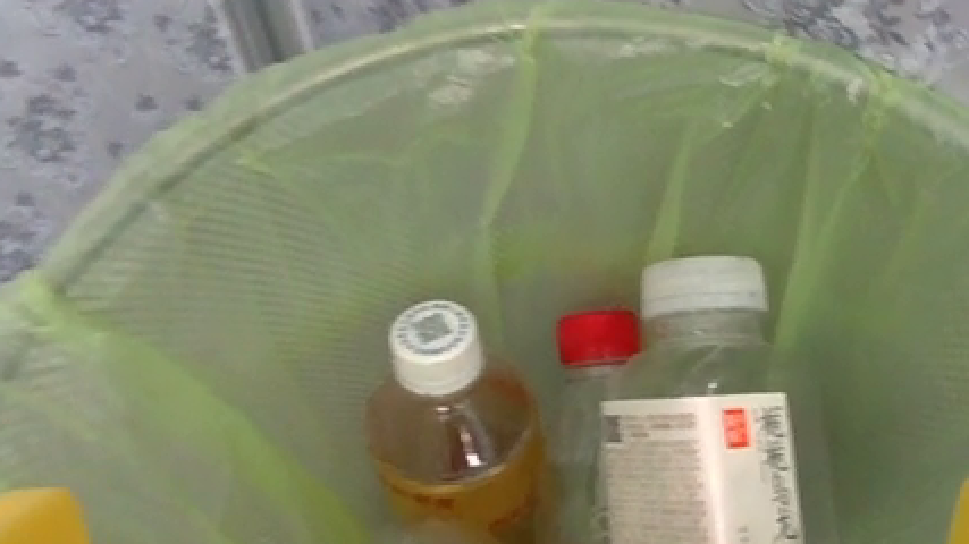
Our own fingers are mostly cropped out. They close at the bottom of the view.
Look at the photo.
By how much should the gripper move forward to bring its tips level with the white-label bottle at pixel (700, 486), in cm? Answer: 12.1 cm
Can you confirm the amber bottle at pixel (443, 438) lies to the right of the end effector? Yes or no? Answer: No
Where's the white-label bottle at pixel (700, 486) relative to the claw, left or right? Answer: Right
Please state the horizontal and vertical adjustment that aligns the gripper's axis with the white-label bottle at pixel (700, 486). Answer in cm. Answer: Right: 5.3 cm / down: 11.1 cm
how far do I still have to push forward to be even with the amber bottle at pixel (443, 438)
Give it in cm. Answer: 17.1 cm
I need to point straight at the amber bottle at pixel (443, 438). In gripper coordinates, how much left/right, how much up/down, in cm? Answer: Left: 2.3 cm / down: 13.6 cm
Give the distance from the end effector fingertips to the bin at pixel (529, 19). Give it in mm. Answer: 183 mm
